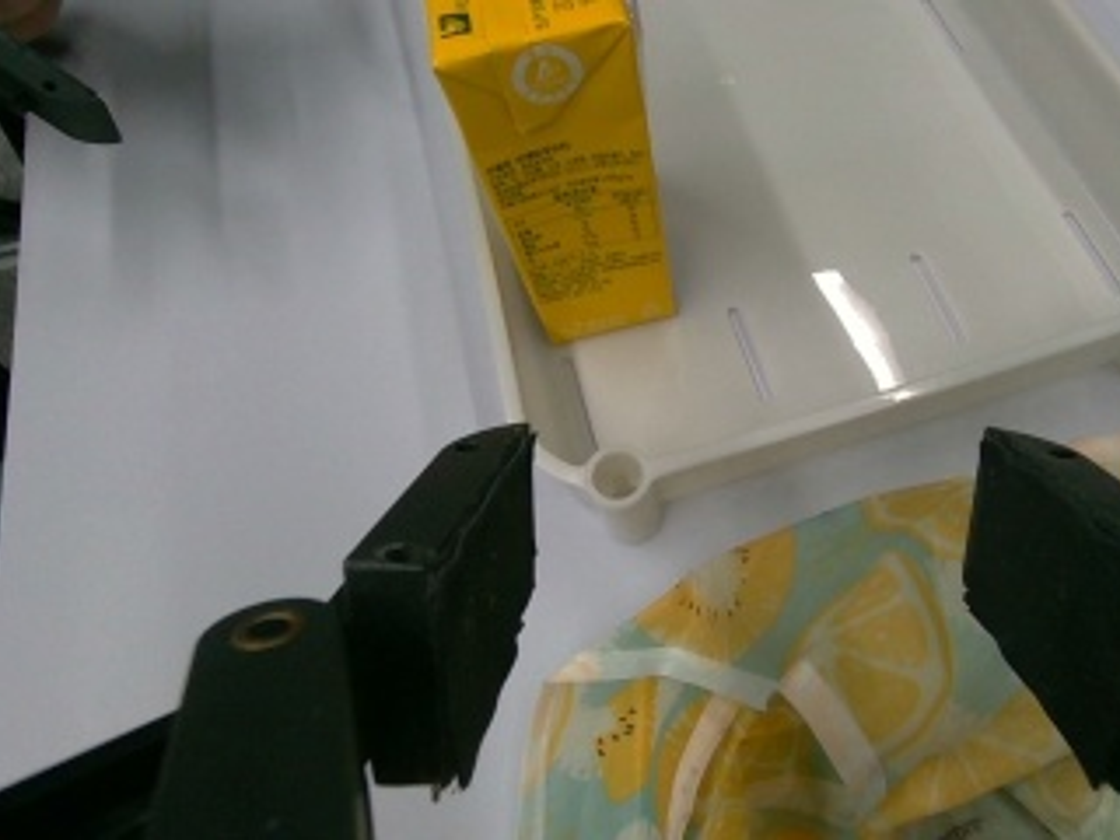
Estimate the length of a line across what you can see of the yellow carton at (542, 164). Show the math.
Real size ≈ 4.0 cm
Edge pixels: (480, 173), (649, 149)
Size in pixels = √((649 - 480)² + (173 - 149)²) = 171 px
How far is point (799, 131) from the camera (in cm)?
27.9
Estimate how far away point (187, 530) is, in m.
0.23
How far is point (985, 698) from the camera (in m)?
0.14
